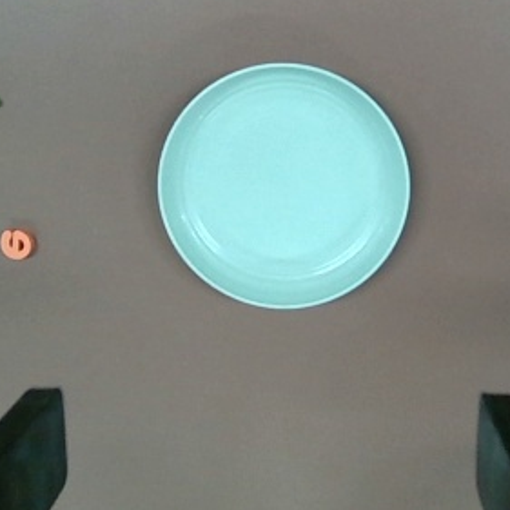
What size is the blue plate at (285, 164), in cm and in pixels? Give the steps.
Actual size ≈ 19.9 cm
Edge pixels: (158, 186), (409, 186)
Apparent size = 409 − 158 = 251 px
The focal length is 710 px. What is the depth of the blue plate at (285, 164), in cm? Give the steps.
Distance = focal length × actual size / apparent size = 710 × 19.9 / 251 = 56.3 cm
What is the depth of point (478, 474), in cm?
15.0
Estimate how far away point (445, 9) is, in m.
0.553
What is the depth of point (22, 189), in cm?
58.3
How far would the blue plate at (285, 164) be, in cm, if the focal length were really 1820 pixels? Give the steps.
Distance = focal length × actual size / apparent size = 1820 × 19.9 / 251 = 144.3 cm
